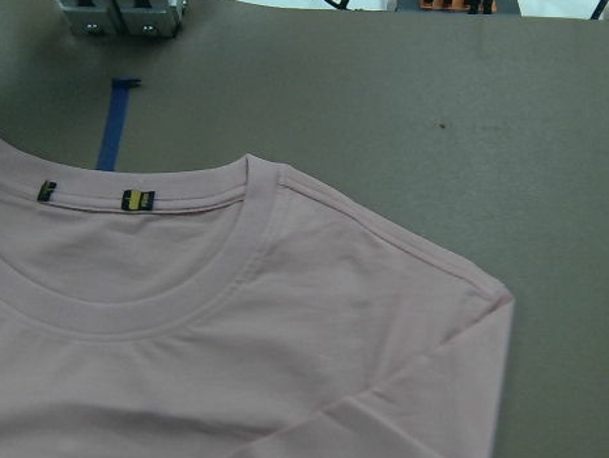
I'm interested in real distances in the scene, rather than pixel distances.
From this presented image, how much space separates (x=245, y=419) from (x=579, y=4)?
42.7 cm

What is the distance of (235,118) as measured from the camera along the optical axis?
0.347 meters

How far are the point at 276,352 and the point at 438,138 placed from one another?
14.9cm

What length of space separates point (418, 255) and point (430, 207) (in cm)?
2.9

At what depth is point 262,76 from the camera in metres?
0.357

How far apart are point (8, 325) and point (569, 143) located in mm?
314

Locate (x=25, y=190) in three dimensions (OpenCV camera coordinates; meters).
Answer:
(-0.152, -0.021, 0.332)

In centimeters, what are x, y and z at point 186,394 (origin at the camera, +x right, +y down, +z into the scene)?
(-5.7, 8.0, 29.1)

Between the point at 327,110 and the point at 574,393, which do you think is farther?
the point at 327,110

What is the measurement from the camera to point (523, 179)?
33.0 cm

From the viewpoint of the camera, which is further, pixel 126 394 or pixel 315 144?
pixel 315 144

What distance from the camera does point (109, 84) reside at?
1.171 feet

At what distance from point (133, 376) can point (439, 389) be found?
14.9 centimetres

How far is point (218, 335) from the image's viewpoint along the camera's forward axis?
11.86 inches

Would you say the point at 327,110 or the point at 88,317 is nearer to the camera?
the point at 88,317

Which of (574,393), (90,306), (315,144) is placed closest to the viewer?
(574,393)

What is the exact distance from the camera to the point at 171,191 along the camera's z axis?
33.1cm

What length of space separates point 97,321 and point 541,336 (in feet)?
0.732

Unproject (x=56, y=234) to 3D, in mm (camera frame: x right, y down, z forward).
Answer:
(-132, 3, 323)

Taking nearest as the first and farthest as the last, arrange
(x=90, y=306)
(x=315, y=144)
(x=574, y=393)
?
1. (x=574, y=393)
2. (x=90, y=306)
3. (x=315, y=144)

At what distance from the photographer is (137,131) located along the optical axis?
1.133 ft

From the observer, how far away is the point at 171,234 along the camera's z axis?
0.322 metres

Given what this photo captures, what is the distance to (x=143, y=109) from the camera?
1.149 ft
